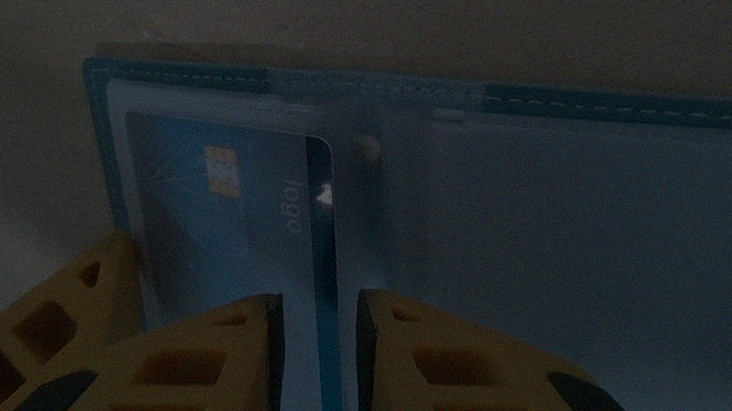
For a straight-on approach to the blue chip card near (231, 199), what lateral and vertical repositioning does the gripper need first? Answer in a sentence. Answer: Relative to where the gripper currently aims, the blue chip card near (231, 199) lies 2.0 centimetres left and 0.9 centimetres up.
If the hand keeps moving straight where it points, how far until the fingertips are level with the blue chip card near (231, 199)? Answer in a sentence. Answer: Along the tool axis, the blue chip card near (231, 199) sits beyond the tool tip by 2.4 centimetres.
